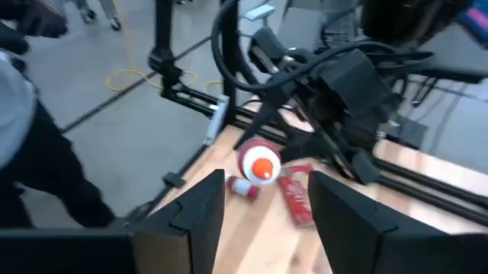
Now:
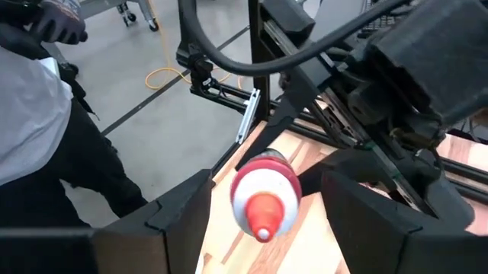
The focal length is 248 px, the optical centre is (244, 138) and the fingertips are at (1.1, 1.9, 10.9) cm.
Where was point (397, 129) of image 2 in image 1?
[338, 123]
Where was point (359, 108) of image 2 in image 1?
[314, 108]
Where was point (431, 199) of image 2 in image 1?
[355, 165]
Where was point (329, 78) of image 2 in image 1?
[296, 88]
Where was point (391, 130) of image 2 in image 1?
[334, 123]
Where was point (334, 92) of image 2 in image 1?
[299, 97]
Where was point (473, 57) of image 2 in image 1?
[367, 85]
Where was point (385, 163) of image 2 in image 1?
[330, 144]
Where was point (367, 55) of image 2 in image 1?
[318, 79]
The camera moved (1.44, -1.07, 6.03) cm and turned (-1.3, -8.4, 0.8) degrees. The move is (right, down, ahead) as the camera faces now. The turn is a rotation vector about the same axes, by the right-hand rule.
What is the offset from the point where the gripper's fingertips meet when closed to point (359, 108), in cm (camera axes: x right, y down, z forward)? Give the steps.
Match in image 1: (314, 108)
Lens distortion: small
Without the rotation = (314, 108) rotated by (1.3, 8.4, -0.8) degrees = (355, 99)
Shift in y = 99 − 108 = -9 px, too small to triangulate
Estimated depth ≈ 14.6 cm
Right of the camera = (x − centre x) × depth ÷ focal length = (359 − 244) × 14.6 ÷ 248 = 6.8 cm
Down from the camera = (y − centre y) × depth ÷ focal length = (108 − 138) × 14.6 ÷ 248 = -1.8 cm
From the fingertips = (right, down, depth) − fingertips = (6.8, -1.8, 14.6) − (1.1, 1.9, 10.9) = (5.7, -3.7, 3.7) cm
Would closing now pinch that exact spot? no
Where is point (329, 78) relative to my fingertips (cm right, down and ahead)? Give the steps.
Match in image 1: (296, 88)
Lens distortion: small
Without the rotation = (296, 88) rotated by (1.3, 8.4, -0.8) degrees = (335, 79)
Shift in x = 335 − 329 = 6 px, too small to triangulate
Estimated depth ≈ 15.0 cm
Right of the camera = (x − centre x) × depth ÷ focal length = (329 − 244) × 15.0 ÷ 248 = 5.1 cm
Down from the camera = (y − centre y) × depth ÷ focal length = (78 − 138) × 15.0 ÷ 248 = -3.6 cm
From the fingertips = (right, down, depth) − fingertips = (5.1, -3.6, 15.0) − (1.1, 1.9, 10.9) = (4.0, -5.5, 4.1) cm
Would closing now pinch that exact spot? no
